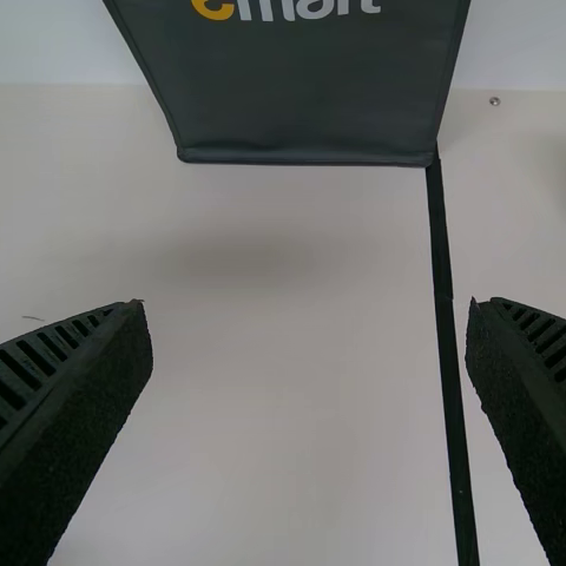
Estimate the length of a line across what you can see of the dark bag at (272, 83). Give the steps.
Actual size ≈ 28.7 cm
Edges: (150, 83), (449, 83)
Apparent size = 449 - 150 = 299 px
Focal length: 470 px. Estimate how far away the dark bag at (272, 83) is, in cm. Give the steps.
Distance from the camera = focal length · actual size / apparent size = 470 · 28.7 / 299 = 45.1 cm
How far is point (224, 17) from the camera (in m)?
0.372
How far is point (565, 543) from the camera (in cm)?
6.8
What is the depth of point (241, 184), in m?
0.524
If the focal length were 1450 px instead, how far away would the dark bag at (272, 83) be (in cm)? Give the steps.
Distance from the camera = focal length · actual size / apparent size = 1450 · 28.7 / 299 = 139.2 cm
